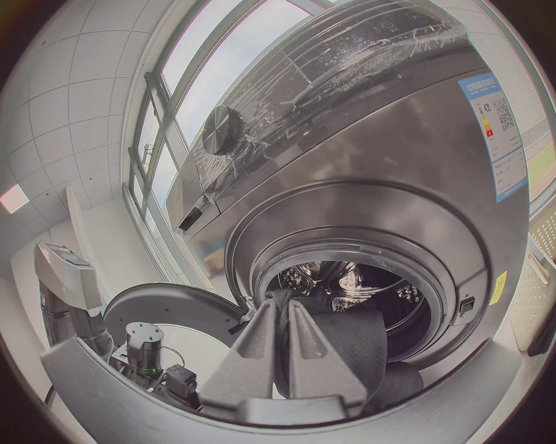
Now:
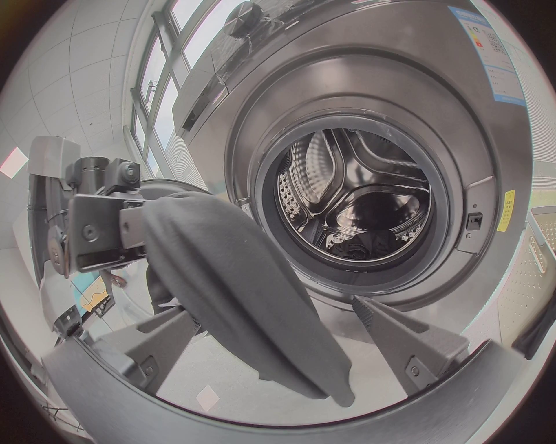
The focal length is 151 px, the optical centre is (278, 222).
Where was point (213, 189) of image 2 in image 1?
[216, 283]
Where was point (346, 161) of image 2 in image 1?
hidden
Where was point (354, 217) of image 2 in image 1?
[357, 279]
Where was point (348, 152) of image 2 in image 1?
hidden
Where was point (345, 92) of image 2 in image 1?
[338, 225]
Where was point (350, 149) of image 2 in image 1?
hidden
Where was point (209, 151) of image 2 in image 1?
[209, 254]
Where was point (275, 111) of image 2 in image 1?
[270, 235]
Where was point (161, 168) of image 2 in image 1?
[158, 226]
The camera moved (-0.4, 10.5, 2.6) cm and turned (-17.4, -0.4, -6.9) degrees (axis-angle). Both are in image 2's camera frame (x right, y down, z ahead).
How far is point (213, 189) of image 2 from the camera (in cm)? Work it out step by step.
Match in image 1: (216, 283)
Lens distortion: too large to triangulate
Depth by eye ~ 35.3 cm
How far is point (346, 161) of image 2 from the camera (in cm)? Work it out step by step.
Match in image 1: hidden, so can't triangulate
Depth by eye ~ 40.8 cm
